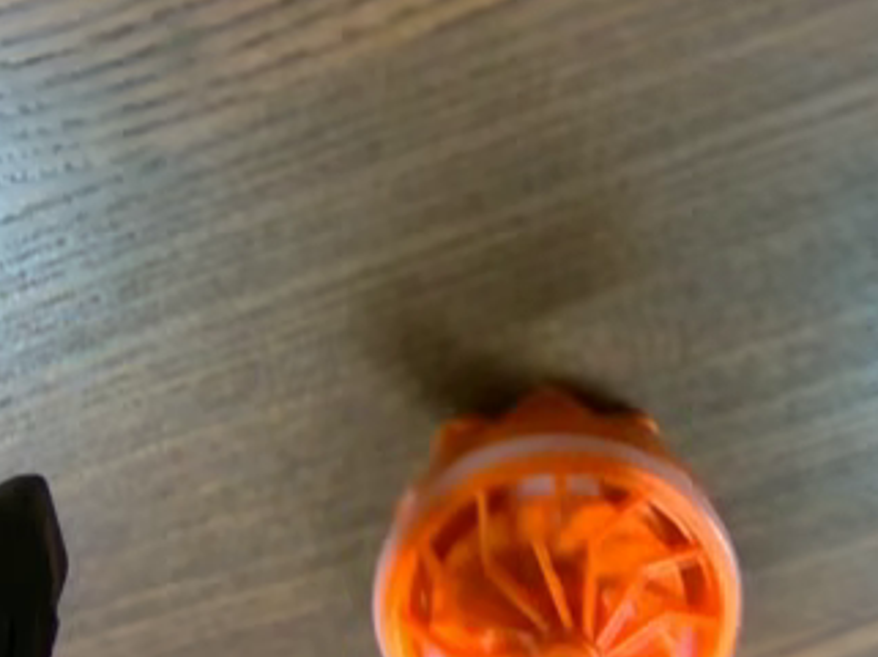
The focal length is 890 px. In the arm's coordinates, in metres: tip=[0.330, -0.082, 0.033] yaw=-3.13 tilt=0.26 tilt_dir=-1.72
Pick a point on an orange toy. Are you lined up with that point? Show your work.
Orange toy: at (556, 568)
Going straight down, the gripper lands at: (497, 367)
Gap right in the image: about 0.008 m
Gap up in the image: about -0.019 m
Image right, in the arm's axes = (cos(yaw), sin(yaw)) = (cos(-3.13), sin(-3.13)) = (-1.000, -0.012)
Image up, in the arm's axes = (-sin(yaw), cos(yaw)) = (0.012, -1.000)
Move = gap right * image right + gap up * image up = 0.008 * (-1.000, -0.012) + (-0.019) * (0.012, -1.000) = (-0.008, 0.019) m
New position = tip + move = (0.330, -0.082) + (-0.008, 0.019) = (0.322, -0.063) m
Distance to move = sqrt((-0.008)^2 + 0.019^2) = 0.021 m
Lined up (within 0.02 m)? 0.021 >= 0.02, so no
